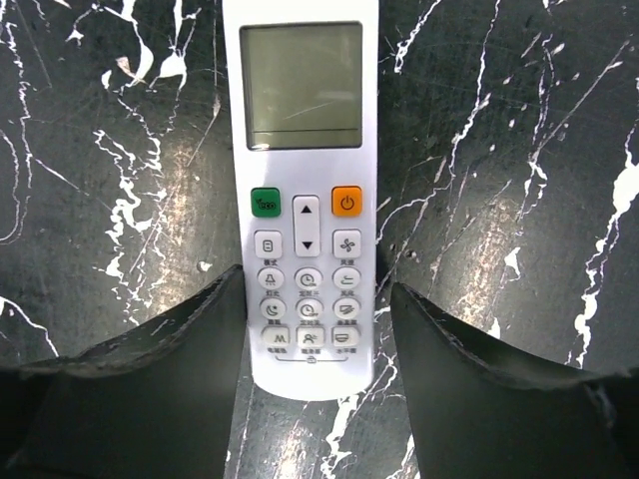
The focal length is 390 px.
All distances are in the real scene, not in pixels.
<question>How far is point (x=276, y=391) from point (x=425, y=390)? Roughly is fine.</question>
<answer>7cm</answer>
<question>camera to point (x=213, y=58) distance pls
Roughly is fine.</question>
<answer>13cm</answer>
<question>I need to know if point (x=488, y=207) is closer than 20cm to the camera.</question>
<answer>Yes</answer>
